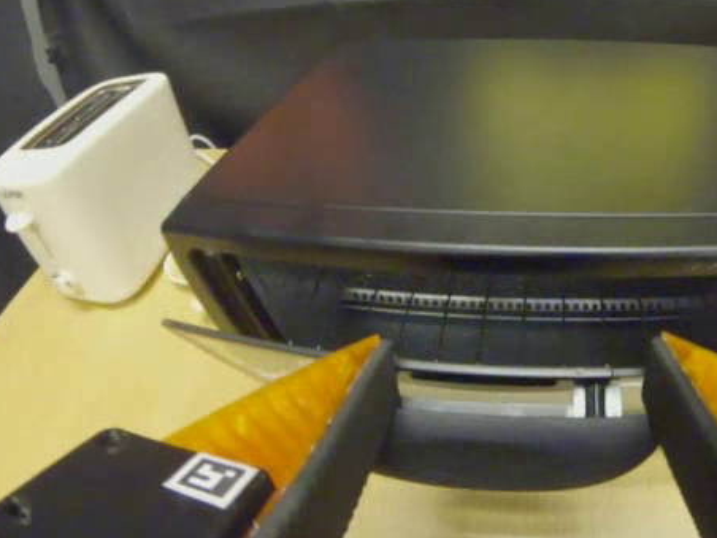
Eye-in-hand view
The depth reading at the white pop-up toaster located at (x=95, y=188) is 38.1 centimeters.
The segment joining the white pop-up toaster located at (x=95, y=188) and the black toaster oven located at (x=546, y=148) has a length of 35.2 centimeters.
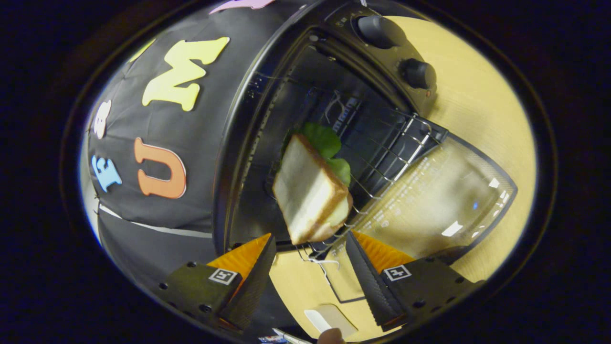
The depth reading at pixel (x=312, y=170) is 14.9 centimeters.
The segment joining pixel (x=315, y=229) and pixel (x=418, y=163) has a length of 15.4 centimeters.
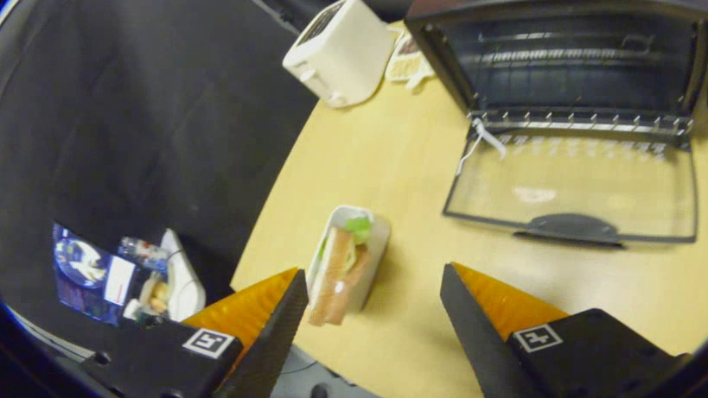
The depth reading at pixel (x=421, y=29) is 20.2 centimeters.
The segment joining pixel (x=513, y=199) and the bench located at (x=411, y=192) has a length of 13.9 centimeters.
